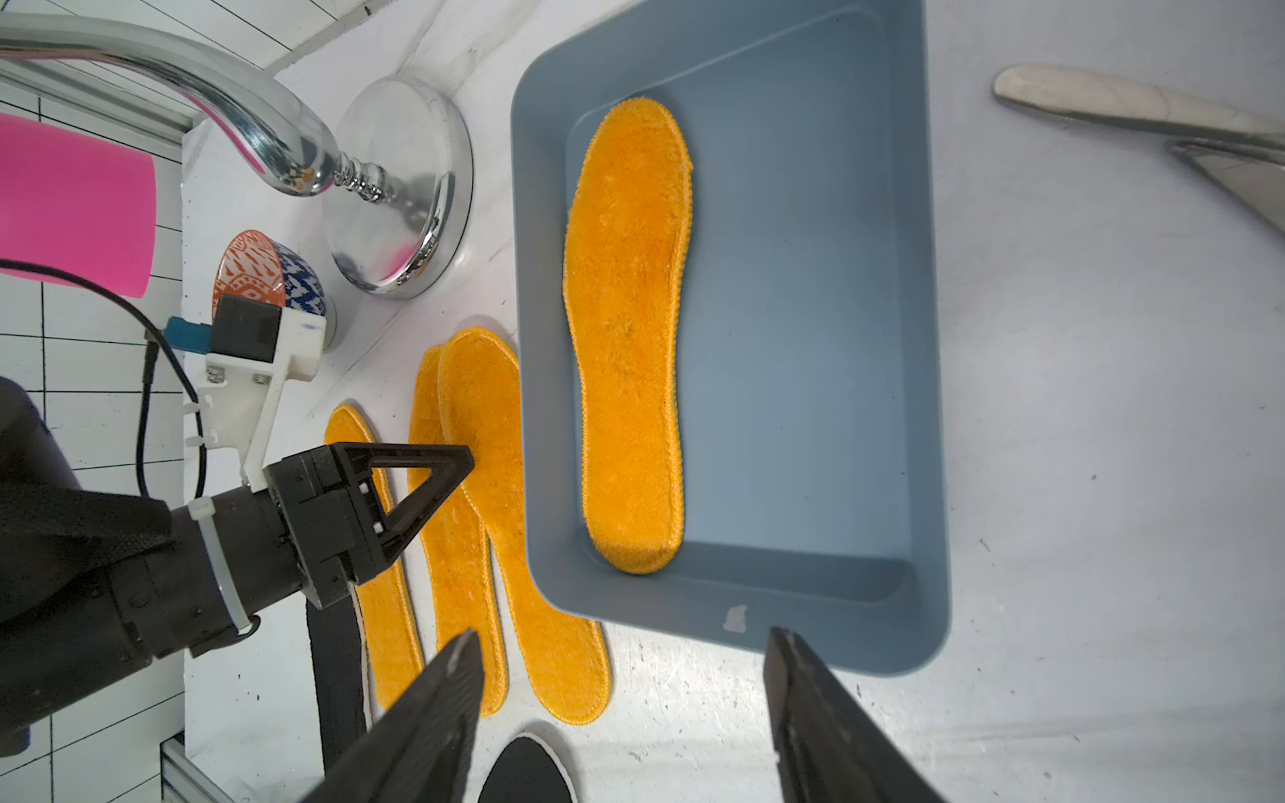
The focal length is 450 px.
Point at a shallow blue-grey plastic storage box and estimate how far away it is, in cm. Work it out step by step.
Pixel: (792, 85)
Endpoints: (520, 347), (935, 330)
Size in the image = √((935 − 520)² + (347 − 330)²) = 415 px
Physical size ≈ 19.2 cm
Distance from the camera = focal length × physical size ÷ size in the image = 450 × 19.2 ÷ 415 = 20.8 cm
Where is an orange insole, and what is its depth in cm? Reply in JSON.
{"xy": [631, 207], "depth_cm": 23.8}
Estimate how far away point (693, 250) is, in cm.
23.6
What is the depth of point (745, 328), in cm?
22.3
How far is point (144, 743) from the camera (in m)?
0.559
